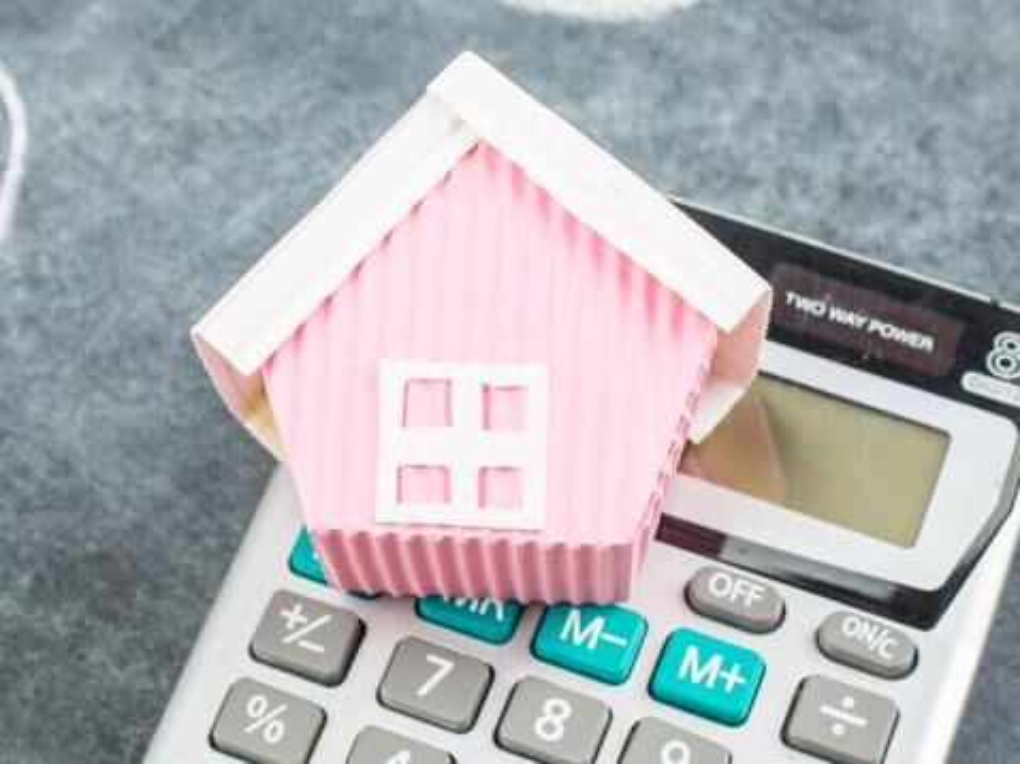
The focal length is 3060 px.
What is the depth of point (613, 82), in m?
0.525
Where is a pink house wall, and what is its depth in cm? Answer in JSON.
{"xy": [493, 312], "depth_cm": 40.4}
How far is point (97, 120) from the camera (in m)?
0.524
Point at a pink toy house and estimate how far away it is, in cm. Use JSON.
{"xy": [485, 353], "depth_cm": 40.1}
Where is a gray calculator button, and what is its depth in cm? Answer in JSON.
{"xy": [308, 637], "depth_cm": 42.7}
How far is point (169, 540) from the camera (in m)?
0.488
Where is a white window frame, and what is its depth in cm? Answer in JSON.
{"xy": [464, 444], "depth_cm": 39.6}
